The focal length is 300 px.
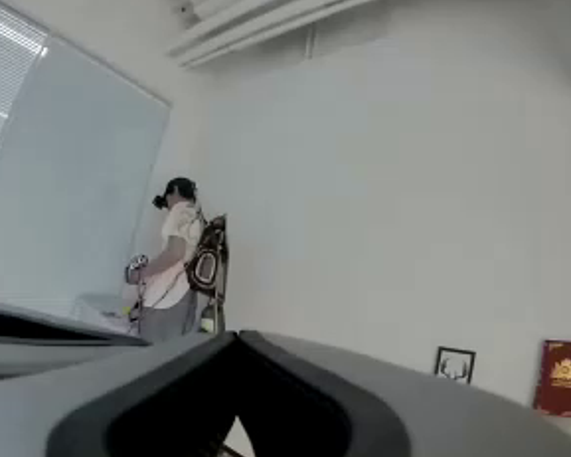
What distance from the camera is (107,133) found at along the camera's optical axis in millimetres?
1782

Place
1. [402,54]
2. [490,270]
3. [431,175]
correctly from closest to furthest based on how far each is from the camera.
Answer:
[490,270] → [431,175] → [402,54]

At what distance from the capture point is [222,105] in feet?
7.450

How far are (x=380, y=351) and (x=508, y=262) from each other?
2.139ft

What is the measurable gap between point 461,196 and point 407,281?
0.439m

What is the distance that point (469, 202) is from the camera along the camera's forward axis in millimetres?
1229

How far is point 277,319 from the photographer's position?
5.223 feet

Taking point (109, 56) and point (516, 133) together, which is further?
point (109, 56)

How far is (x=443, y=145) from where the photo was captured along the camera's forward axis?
132.2cm

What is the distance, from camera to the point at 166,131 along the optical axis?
2.170 meters

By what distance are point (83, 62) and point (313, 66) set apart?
1.586m

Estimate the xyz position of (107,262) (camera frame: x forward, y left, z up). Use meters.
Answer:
(1.900, 1.247, -0.266)

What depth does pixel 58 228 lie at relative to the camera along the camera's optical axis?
5.237 ft

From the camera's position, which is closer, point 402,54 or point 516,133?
point 516,133

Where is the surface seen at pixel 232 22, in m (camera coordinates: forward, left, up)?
(1.782, 0.345, 1.442)

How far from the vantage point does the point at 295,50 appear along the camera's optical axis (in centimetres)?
196.3

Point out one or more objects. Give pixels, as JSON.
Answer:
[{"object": "red book", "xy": [566, 376]}]

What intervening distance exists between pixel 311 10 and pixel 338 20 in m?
0.370
